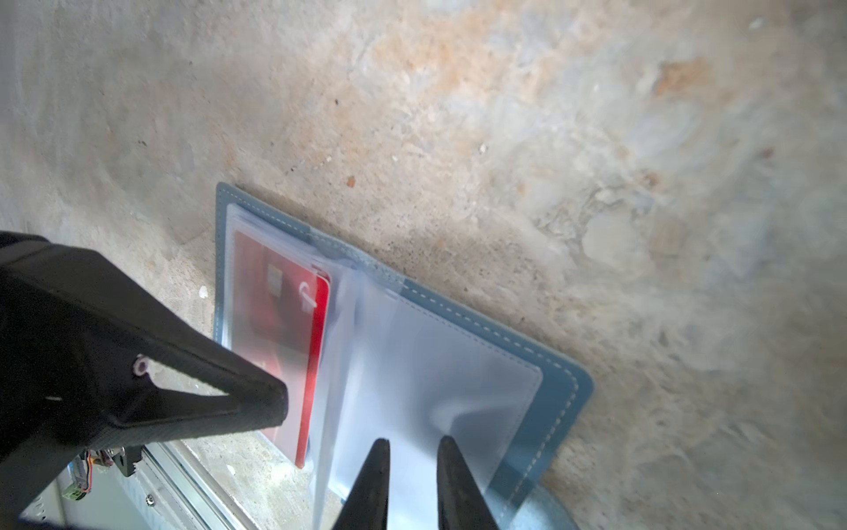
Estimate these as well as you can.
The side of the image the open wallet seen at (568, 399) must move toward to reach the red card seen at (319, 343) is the left.
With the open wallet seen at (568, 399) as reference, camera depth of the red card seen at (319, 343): farther.
